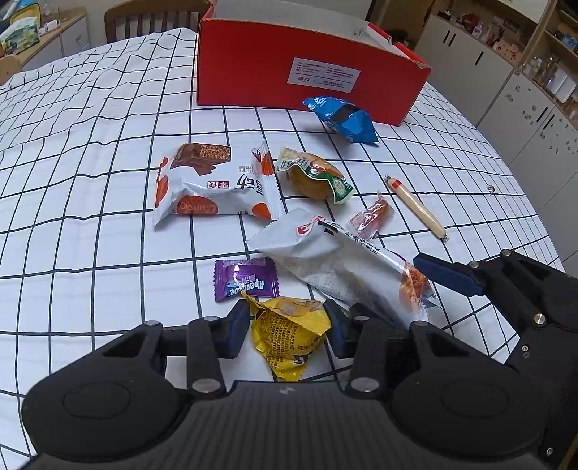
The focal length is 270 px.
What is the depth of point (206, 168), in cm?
18.3
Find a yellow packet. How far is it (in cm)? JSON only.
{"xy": [288, 328], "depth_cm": 13.1}
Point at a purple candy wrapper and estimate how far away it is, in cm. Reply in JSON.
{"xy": [255, 276], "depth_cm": 16.9}
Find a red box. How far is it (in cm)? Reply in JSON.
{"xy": [255, 46], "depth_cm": 21.4}
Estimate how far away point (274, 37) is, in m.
0.21
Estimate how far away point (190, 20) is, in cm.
71.9
